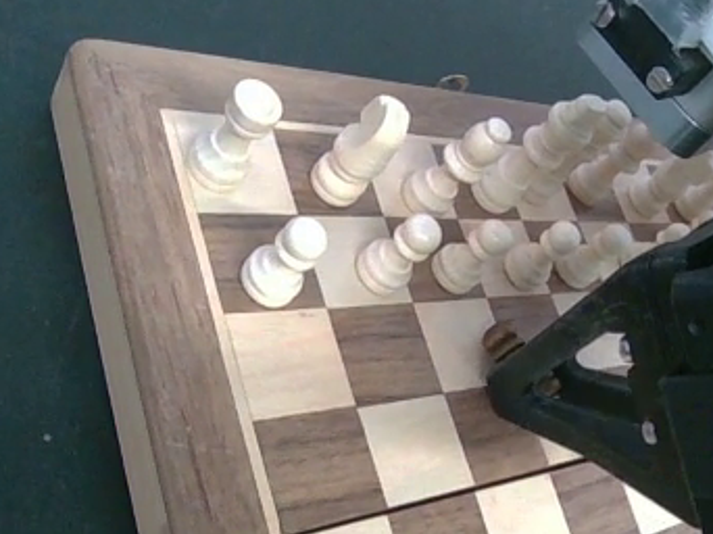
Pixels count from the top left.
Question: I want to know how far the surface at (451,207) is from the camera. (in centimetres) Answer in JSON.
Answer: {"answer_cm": 27.7}

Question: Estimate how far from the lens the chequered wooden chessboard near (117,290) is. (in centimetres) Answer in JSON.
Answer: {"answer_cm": 20.6}

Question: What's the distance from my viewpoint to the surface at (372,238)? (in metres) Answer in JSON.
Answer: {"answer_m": 0.253}

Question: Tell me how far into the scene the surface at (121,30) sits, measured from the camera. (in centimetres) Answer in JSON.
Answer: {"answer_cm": 27.5}

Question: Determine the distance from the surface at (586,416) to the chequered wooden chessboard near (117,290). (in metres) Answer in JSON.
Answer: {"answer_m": 0.127}

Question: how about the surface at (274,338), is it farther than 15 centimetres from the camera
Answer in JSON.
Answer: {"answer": true}

